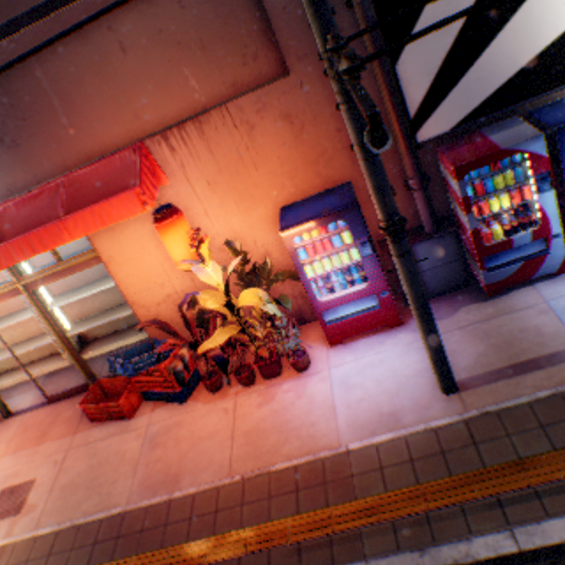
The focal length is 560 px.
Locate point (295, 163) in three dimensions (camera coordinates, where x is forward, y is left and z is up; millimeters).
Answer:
(8076, -163, 1701)

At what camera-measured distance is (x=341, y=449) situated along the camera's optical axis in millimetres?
6897

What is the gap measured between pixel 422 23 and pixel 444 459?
515 cm

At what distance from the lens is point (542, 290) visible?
312 inches

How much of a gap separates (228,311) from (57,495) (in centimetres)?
372

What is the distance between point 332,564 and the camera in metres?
5.70

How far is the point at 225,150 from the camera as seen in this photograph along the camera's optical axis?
26.1 ft

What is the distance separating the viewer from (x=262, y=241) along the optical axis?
28.5 ft

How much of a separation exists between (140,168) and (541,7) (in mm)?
5312

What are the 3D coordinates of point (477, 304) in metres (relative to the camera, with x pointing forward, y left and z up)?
(8.20, -2.72, -0.31)

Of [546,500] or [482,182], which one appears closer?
[546,500]

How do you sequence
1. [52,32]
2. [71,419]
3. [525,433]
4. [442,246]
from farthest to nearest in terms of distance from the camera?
[71,419] → [442,246] → [52,32] → [525,433]

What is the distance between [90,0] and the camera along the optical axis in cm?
696

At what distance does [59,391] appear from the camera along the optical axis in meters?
10.8

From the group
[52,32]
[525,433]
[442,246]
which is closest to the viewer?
[525,433]

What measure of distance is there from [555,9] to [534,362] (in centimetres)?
424

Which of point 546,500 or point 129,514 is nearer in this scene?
point 546,500

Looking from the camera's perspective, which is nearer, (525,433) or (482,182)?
(525,433)

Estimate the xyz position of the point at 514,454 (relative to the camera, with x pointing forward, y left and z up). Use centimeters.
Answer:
(599, -236, -176)

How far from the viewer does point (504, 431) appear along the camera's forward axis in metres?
6.27

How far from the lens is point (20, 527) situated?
7889 millimetres

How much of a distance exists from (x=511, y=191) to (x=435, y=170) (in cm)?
109

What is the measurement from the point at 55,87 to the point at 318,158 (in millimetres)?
3843
